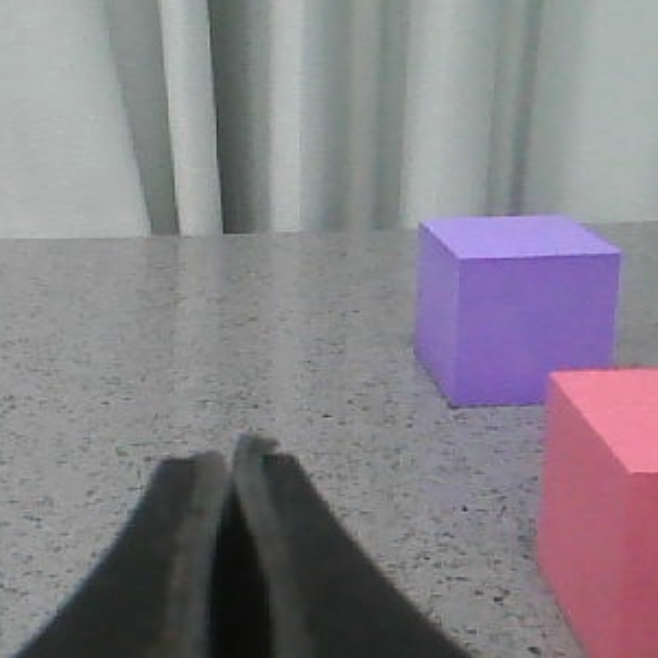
Exceeds 3.6cm in width: the purple block?

Yep.

I want to know how far the purple block is from the camera.

The camera is 39.9cm from the purple block.

